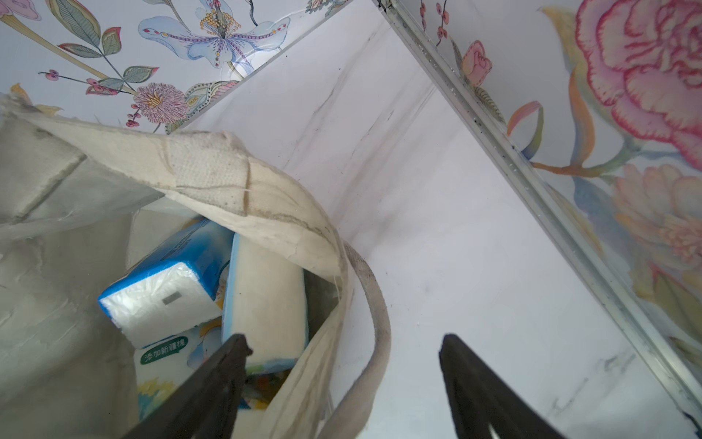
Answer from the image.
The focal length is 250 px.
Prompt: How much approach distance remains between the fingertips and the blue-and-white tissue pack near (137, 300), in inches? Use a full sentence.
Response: For the fingertips to be even with the blue-and-white tissue pack near (137, 300), the arm must advance 3.6 in.

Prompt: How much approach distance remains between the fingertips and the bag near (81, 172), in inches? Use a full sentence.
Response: For the fingertips to be even with the bag near (81, 172), the arm must advance 2.6 in.

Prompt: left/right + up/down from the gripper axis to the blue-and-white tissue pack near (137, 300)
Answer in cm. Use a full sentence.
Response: Move the gripper 17.9 cm to the left and 7.2 cm down.

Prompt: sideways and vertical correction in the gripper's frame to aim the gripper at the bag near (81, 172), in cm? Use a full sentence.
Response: The gripper should go 14.7 cm to the left and 4.4 cm up.

